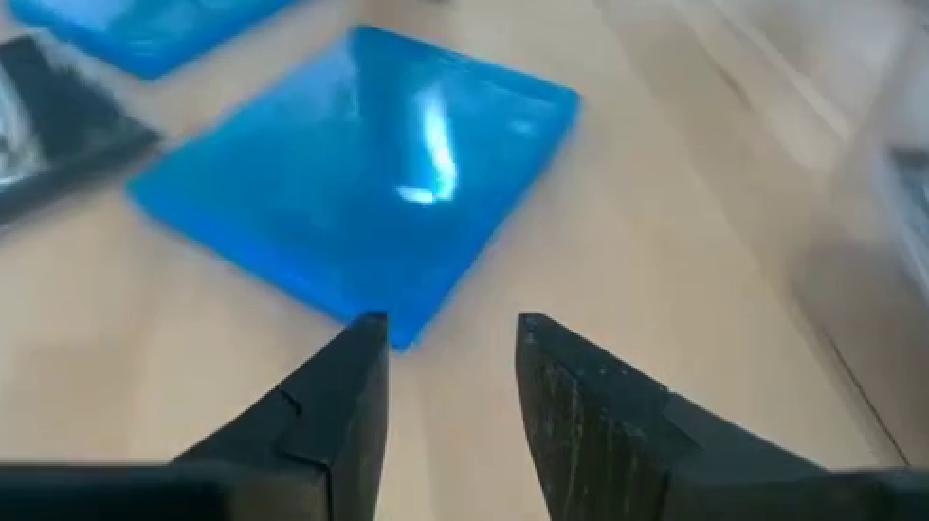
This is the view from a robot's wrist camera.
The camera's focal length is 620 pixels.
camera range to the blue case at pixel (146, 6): 369 mm.
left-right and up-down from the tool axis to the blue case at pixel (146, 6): 166 mm to the left / 62 mm up.
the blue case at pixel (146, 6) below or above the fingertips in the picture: Above.
